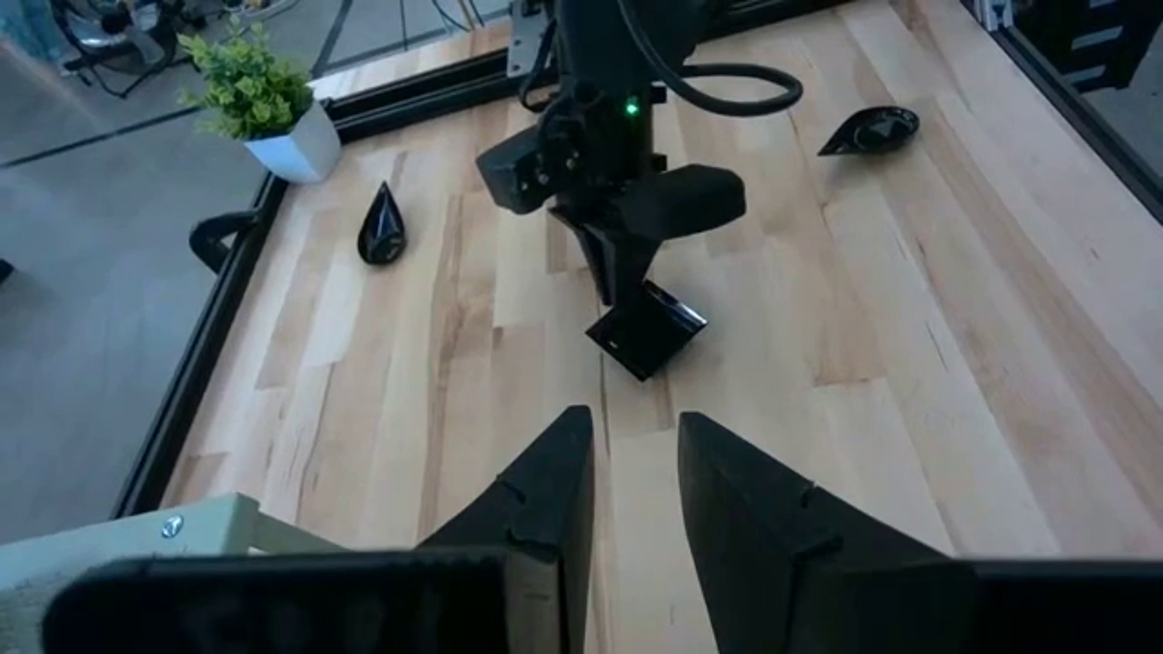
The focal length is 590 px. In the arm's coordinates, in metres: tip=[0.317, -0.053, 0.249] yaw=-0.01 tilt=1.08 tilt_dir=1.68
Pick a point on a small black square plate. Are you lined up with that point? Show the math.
Small black square plate: at (644, 329)
Going straight down, the gripper lands: below the image
Gap right in the image ≈ -0.020 m
Gap up in the image ≈ 0.215 m
Image right, in the arm's axes = (cos(yaw), sin(yaw)) = (cos(-0.01), sin(-0.01)) = (1.000, -0.010)
Image up, in the arm's axes = (-sin(yaw), cos(yaw)) = (0.010, 1.000)
Move = gap right × image right + gap up × image up = -0.020 × (1.000, -0.010) + 0.215 × (0.010, 1.000) = (-0.018, 0.215) m
New position = tip + move = (0.317, -0.053) + (-0.018, 0.215) = (0.299, 0.162) m
Length of the move = √((-0.018)² + 0.215²) = 0.216 m
Lined up (within 0.02 m)? 0.216 ≥ 0.02, so no
